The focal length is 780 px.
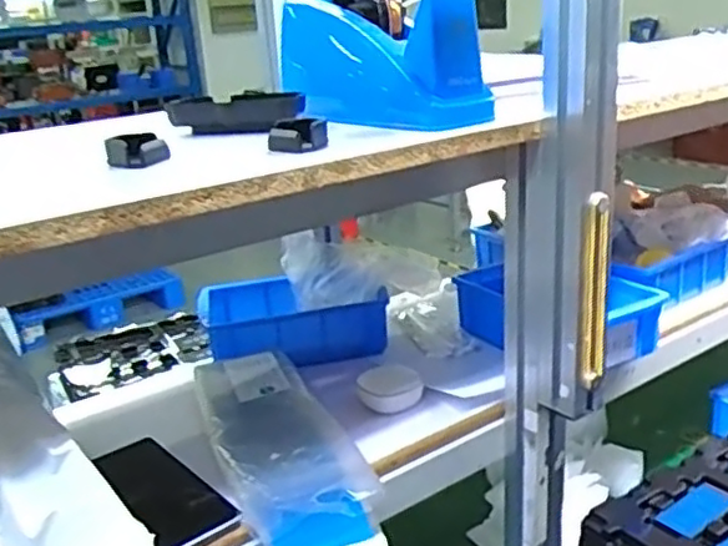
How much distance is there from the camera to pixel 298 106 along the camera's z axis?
2.131 feet

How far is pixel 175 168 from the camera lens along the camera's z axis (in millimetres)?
950

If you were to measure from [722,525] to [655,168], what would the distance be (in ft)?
4.200

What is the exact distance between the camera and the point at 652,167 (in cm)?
179.8

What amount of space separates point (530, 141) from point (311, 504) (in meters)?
0.328

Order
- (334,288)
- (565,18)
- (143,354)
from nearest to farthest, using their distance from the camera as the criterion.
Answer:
(565,18) → (334,288) → (143,354)

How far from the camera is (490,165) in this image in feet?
2.107

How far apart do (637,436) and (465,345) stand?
0.767 m

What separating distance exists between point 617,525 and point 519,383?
14.4cm

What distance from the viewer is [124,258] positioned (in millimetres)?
452

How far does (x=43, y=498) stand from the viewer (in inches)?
18.36

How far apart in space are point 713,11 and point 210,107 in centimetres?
146.9

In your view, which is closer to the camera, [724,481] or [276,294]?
[724,481]

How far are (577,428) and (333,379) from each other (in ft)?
1.310

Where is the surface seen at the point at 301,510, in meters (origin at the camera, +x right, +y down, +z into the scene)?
(-0.046, 0.175, 0.573)

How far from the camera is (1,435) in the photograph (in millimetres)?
471

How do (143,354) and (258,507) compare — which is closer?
(258,507)

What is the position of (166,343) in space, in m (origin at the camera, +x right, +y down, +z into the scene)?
(-0.296, 0.105, 1.166)

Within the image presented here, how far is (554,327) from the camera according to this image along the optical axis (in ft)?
2.159

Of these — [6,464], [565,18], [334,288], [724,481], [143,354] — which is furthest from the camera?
[143,354]

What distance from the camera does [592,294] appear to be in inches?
24.70

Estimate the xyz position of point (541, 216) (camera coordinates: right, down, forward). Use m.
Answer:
(0.146, -0.047, 0.639)

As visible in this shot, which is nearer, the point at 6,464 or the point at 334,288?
the point at 6,464
